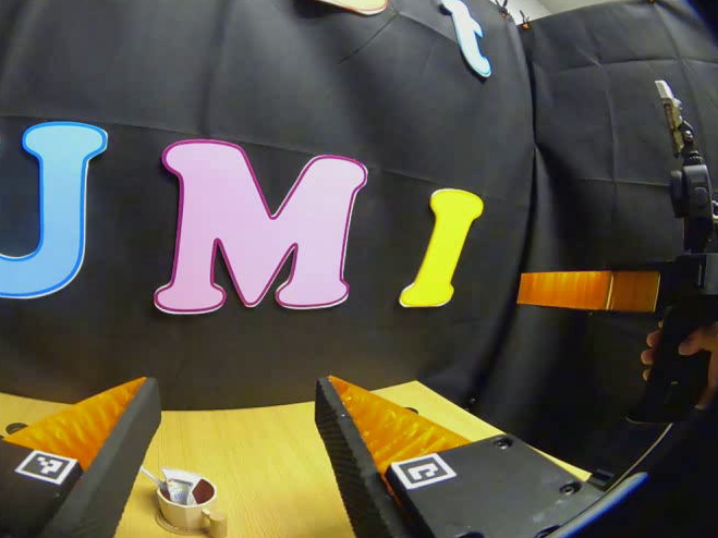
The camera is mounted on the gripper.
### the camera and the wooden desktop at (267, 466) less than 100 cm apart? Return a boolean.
true

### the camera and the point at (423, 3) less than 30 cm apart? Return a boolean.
false

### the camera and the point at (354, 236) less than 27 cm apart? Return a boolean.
false

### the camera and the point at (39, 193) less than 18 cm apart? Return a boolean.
false

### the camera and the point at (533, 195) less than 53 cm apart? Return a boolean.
false

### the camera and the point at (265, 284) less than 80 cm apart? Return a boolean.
true

